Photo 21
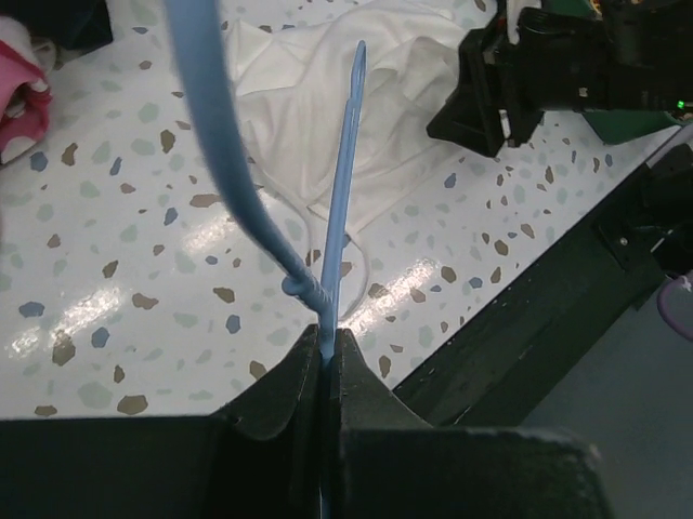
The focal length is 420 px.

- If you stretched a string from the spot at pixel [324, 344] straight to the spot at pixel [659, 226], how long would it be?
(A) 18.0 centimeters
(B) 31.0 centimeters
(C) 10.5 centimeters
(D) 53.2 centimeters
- (D)
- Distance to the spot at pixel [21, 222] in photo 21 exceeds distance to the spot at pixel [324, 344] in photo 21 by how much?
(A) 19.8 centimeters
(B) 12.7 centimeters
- (A)
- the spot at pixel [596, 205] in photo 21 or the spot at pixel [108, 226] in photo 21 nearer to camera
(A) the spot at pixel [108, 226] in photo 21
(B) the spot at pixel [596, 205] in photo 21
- (A)
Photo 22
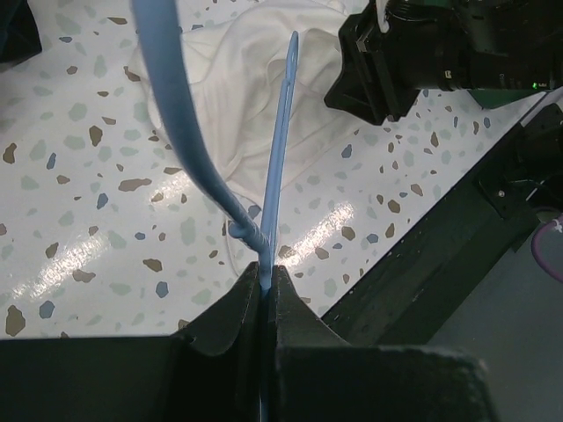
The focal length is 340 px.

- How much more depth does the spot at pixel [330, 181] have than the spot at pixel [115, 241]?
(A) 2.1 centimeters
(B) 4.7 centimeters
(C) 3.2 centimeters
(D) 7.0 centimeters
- (D)
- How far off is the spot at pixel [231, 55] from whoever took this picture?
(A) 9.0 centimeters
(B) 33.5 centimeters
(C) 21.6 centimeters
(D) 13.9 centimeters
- (B)
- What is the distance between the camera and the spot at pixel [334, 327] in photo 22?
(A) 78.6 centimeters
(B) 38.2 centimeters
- (B)
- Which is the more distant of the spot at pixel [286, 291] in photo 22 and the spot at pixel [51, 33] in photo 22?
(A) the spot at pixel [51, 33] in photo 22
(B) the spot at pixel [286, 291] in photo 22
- (A)
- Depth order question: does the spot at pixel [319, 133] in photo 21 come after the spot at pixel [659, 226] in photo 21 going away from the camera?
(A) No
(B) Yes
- (A)
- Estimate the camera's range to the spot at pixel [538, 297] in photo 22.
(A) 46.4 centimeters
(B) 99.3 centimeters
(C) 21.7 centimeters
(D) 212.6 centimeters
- (A)
